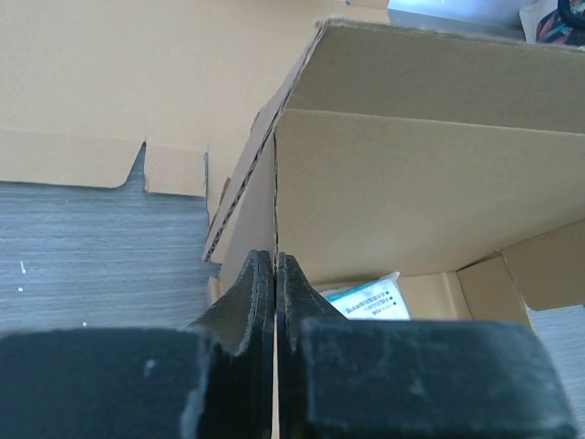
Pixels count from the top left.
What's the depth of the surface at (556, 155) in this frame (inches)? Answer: Depth: 7.3 inches.
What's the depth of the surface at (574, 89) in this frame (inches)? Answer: Depth: 5.5 inches.
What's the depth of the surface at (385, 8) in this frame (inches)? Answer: Depth: 21.2 inches.
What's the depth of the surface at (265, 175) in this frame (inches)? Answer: Depth: 5.8 inches.
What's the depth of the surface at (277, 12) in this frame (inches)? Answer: Depth: 19.3 inches.
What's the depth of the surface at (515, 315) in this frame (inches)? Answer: Depth: 13.3 inches.
